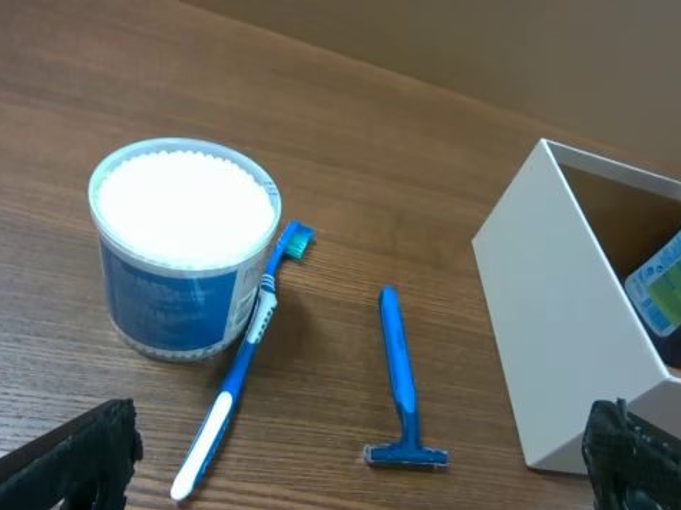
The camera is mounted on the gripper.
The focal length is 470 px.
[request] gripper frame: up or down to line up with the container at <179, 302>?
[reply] down
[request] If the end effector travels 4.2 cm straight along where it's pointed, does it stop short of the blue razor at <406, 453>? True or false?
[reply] True.
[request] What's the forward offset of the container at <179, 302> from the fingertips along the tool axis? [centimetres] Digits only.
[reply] 9.9
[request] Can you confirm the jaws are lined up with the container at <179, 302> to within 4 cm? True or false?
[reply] False.
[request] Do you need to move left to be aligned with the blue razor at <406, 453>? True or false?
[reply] False.
